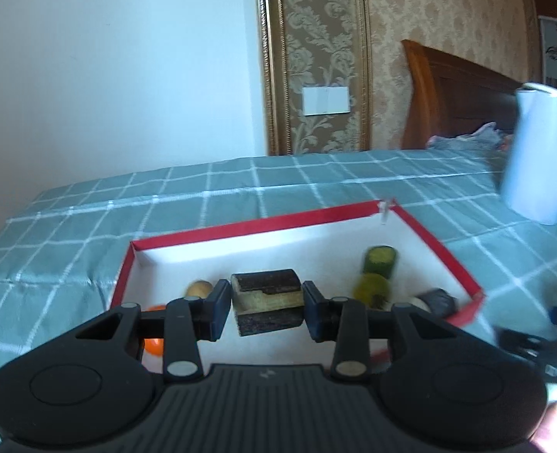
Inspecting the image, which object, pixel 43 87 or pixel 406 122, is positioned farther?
pixel 406 122

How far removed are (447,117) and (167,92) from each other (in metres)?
1.088

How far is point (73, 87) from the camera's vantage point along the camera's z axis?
1.903 ft

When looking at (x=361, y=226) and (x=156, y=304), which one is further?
(x=361, y=226)

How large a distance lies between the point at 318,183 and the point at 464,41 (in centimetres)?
140.7

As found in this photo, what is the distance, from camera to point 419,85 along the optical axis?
0.918 metres

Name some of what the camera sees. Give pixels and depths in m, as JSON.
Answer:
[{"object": "blocky chunk", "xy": [266, 300], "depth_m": 0.128}, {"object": "red tray", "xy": [449, 259], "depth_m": 0.249}]

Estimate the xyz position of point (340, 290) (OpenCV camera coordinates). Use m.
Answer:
(0.059, 0.061, 0.265)

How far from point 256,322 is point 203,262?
0.626 ft

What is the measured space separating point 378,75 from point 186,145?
748 mm

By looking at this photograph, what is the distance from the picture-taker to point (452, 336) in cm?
7.2

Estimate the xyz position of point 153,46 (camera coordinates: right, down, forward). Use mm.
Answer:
(-344, -500, 631)

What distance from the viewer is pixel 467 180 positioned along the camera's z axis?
49.7cm

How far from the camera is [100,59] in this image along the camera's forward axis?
58.0cm

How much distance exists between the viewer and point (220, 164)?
1.953 feet

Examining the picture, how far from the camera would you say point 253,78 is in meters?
0.763

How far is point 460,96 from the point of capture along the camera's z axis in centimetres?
103.8

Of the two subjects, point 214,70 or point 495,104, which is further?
point 495,104
